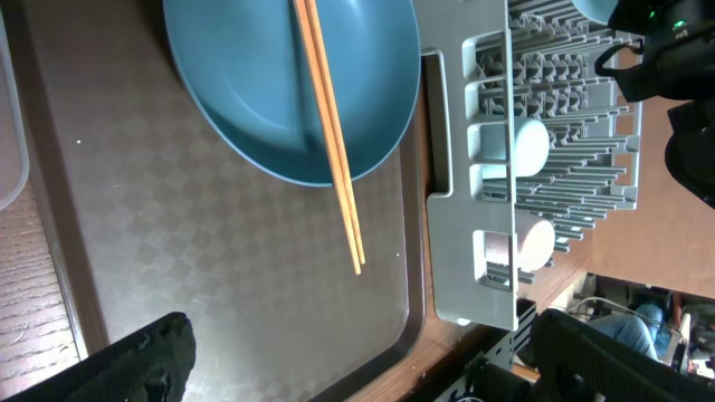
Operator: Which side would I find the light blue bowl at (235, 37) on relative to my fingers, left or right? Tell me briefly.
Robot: Left.
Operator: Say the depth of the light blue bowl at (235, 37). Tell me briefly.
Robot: Somewhere near 25.2 centimetres.
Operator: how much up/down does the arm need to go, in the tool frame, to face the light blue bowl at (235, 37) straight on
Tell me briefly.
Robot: Shift 6.4 centimetres up to line up.
